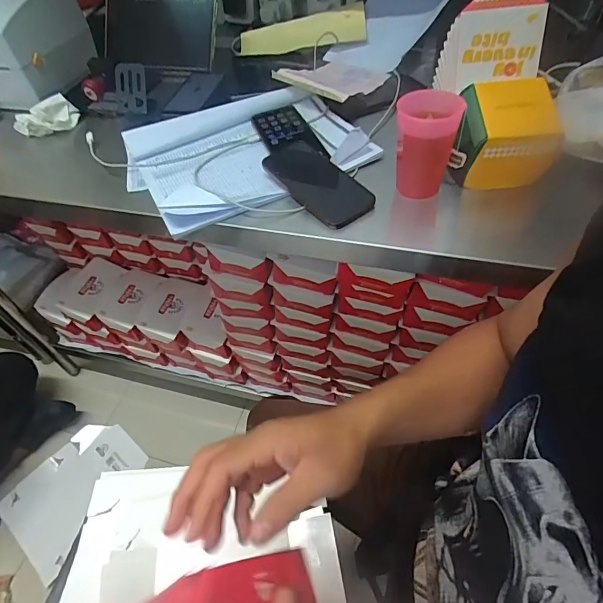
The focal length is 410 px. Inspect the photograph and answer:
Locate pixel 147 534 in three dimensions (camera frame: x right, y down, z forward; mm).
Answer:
(-208, 315, 548)

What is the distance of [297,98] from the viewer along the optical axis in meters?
0.680

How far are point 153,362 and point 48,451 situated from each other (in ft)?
1.414

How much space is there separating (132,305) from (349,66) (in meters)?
0.747

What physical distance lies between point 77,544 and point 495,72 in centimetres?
85.6

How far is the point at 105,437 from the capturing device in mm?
1216

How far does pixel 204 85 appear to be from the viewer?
0.759 m

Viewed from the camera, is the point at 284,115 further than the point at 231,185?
Yes

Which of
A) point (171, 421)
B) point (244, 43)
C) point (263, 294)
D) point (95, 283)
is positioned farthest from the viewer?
point (171, 421)

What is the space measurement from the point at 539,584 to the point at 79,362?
4.536ft

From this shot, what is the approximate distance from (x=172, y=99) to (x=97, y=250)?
0.562m

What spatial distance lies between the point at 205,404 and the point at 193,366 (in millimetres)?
217

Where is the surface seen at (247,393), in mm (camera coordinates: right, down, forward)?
(-148, 252, 1114)

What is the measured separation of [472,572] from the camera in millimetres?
301

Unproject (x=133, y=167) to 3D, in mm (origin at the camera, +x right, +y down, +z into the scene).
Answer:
(-259, -207, 626)

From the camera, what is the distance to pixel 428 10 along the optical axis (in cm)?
89.8

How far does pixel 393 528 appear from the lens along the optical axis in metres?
0.533

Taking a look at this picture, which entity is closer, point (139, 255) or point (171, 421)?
point (139, 255)

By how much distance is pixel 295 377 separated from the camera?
992mm

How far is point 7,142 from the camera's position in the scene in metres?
0.751

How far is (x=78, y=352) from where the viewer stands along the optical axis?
1.229 metres

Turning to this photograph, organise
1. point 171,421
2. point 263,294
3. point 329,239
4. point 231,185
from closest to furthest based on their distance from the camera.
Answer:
point 329,239 < point 231,185 < point 263,294 < point 171,421

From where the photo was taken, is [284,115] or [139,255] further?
[139,255]
